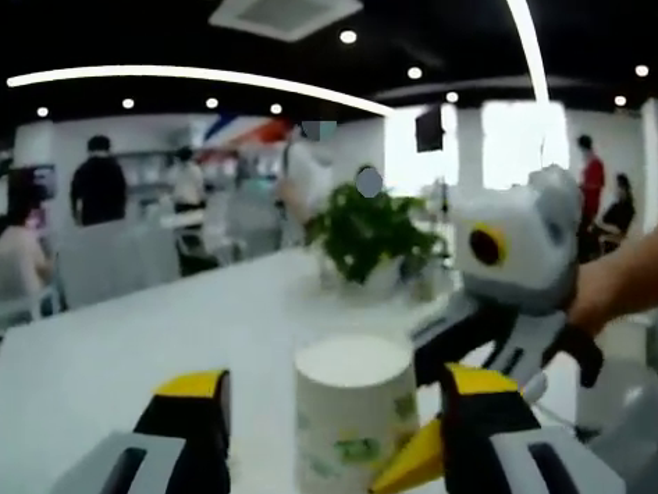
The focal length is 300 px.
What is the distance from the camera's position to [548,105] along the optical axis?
3.530 metres

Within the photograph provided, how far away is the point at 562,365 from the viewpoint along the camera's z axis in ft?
1.340

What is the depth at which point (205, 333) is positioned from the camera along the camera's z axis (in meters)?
0.639

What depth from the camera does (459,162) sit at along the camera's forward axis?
16.257ft

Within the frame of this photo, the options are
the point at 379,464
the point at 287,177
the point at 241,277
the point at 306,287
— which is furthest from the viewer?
the point at 287,177

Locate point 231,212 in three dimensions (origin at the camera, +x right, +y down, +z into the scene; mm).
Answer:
(-911, -325, 2674)

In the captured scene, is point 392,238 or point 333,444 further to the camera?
point 392,238

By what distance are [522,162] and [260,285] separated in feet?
16.320

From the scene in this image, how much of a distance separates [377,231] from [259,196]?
7.904 feet

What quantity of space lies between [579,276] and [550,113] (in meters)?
5.388

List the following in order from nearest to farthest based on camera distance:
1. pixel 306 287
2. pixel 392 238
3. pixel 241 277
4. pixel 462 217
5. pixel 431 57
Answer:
1. pixel 462 217
2. pixel 392 238
3. pixel 306 287
4. pixel 241 277
5. pixel 431 57

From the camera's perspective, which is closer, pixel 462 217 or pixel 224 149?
pixel 462 217

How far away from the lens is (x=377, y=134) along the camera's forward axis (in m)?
5.702

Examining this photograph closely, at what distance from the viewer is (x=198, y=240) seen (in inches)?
100.45

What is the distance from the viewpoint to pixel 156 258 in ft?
3.203

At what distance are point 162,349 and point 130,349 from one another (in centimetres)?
8.7

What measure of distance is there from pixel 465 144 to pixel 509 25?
2.755 meters

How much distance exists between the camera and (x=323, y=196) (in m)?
1.527

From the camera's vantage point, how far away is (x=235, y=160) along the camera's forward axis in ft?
17.087

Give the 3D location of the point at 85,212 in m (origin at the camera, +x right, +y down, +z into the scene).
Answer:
(-1.850, -0.261, 1.685)

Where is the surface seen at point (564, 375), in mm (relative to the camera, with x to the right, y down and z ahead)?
(435, 237, 382)

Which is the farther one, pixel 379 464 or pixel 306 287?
pixel 306 287

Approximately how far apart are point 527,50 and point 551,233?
136.00 inches
